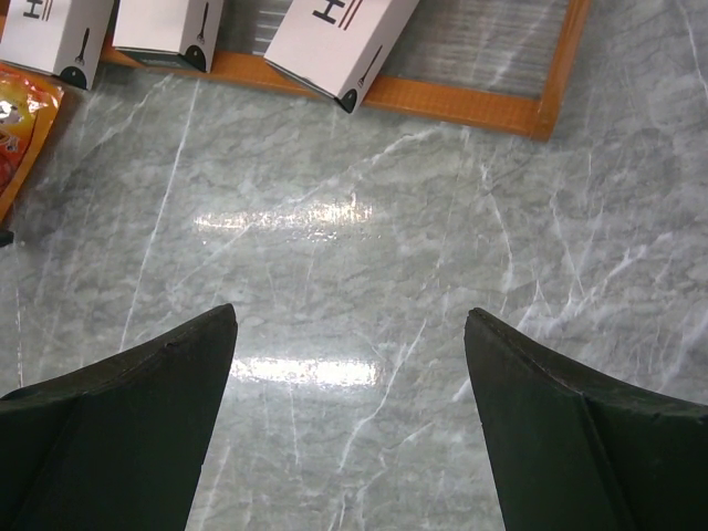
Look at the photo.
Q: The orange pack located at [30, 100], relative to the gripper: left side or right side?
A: left
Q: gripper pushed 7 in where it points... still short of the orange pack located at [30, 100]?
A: Yes
